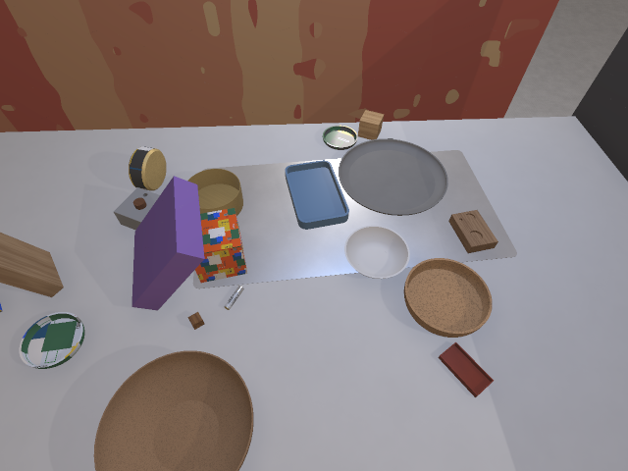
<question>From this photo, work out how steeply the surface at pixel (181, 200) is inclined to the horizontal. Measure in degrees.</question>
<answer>roughly 41 deg</answer>
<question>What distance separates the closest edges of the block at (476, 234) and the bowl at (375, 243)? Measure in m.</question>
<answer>roughly 0.114 metres</answer>
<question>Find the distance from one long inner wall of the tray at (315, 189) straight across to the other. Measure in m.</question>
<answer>roughly 0.092 metres</answer>
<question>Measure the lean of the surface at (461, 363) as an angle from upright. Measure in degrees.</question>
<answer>roughly 90 deg</answer>
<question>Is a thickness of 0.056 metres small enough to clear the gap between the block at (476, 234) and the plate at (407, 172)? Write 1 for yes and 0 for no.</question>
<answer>0</answer>
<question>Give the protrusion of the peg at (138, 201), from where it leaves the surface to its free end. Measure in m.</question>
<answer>roughly 0.011 metres</answer>
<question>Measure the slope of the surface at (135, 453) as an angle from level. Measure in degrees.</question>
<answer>roughly 28 deg</answer>
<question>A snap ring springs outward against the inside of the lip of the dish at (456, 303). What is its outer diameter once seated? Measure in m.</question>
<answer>roughly 0.131 metres</answer>
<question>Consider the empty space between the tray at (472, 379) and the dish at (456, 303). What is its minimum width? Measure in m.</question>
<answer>roughly 0.007 metres</answer>
